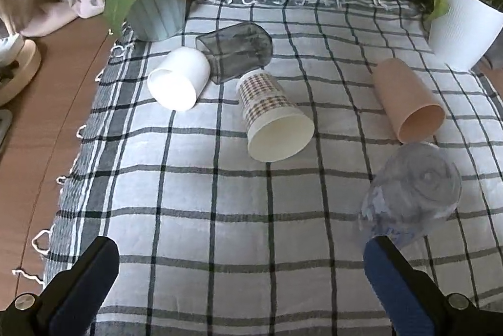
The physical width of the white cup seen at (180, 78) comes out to 6.1 cm.
